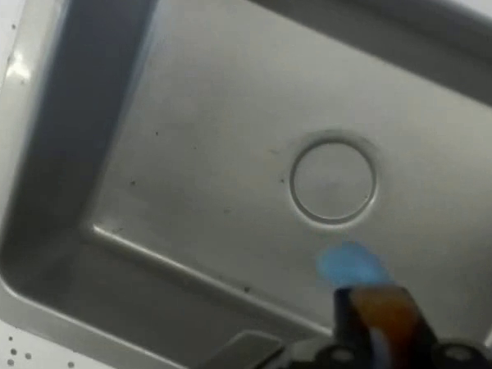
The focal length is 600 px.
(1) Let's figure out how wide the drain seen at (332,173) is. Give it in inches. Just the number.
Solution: 1.5
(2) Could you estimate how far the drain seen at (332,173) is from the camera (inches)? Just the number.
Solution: 11.0
